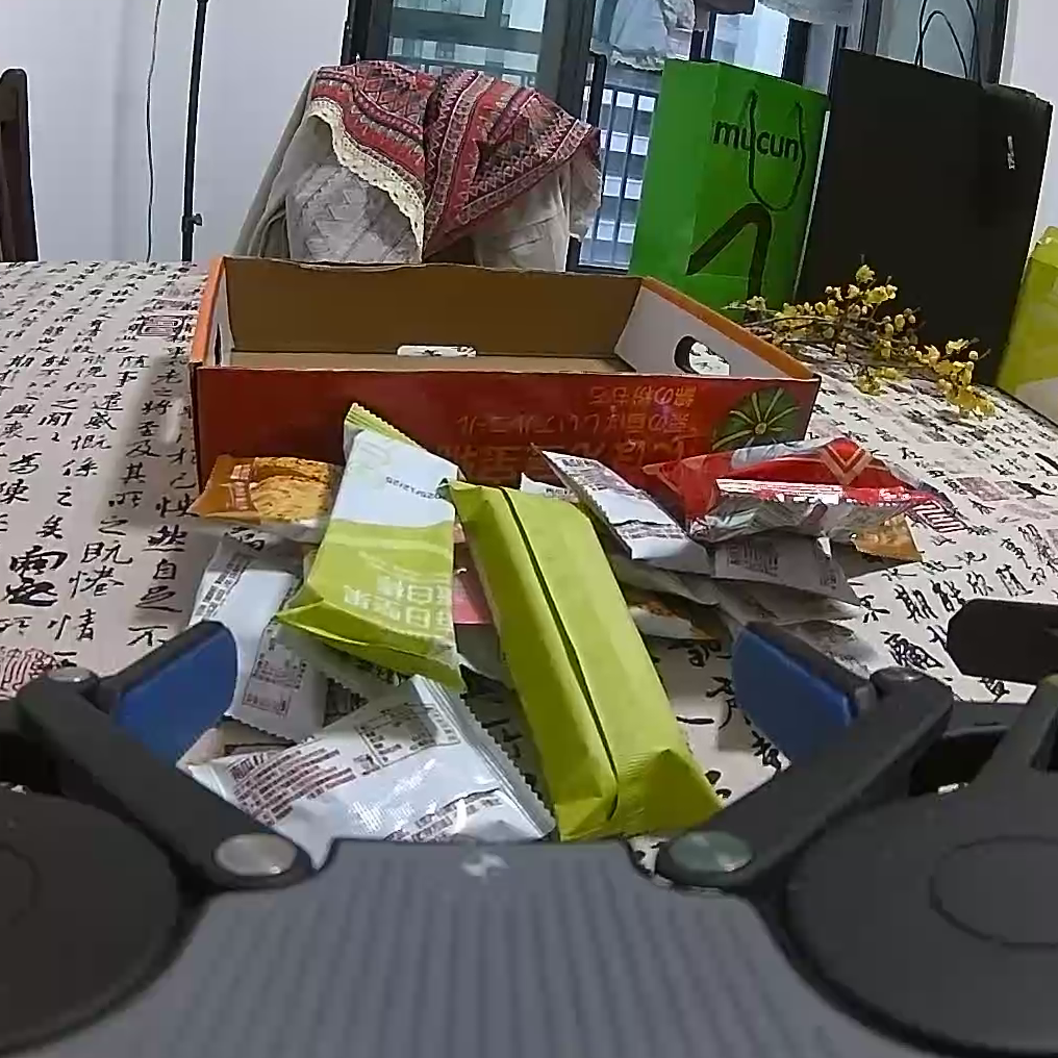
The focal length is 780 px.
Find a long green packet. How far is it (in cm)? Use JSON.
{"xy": [616, 764], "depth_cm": 19.9}
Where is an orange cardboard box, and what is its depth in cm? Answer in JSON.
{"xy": [576, 337], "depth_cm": 60.9}
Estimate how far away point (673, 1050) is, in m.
0.038
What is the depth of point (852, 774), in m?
0.071
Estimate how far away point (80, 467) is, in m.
0.361
